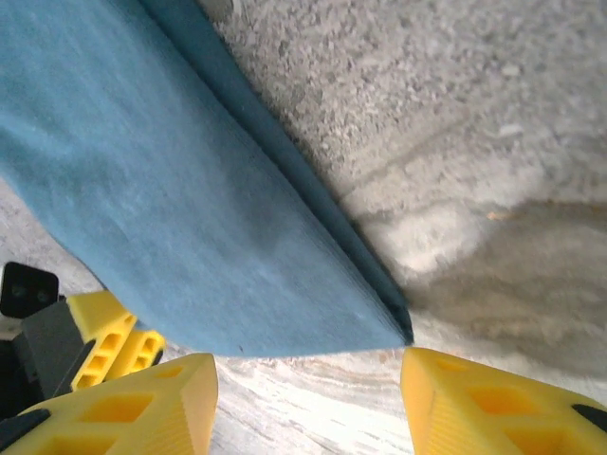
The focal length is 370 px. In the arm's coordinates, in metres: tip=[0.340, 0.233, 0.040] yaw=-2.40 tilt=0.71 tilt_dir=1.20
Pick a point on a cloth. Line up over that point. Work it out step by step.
Cloth: pixel (144, 152)
Spot straight below the gripper: (351, 314)
Gap right in the picture ≈ -0.068 m
Gap up in the picture ≈ 0.034 m
Picture right, in the arm's axes = (cos(yaw), sin(yaw)) = (cos(-2.40), sin(-2.40)) = (-0.737, -0.675)
Picture up, in the arm's axes = (-sin(yaw), cos(yaw)) = (0.675, -0.737)
Move = gap right · picture right + gap up · picture up = -0.068 · (-0.737, -0.675) + 0.034 · (0.675, -0.737) = (0.073, 0.021) m
Goal = tip + move = (0.340, 0.233) + (0.073, 0.021) = (0.413, 0.254) m
Length of the move = √(0.073² + 0.021²) = 0.076 m
Lined up before the move (within 0.02 m)? 0.076 ≥ 0.02, so no
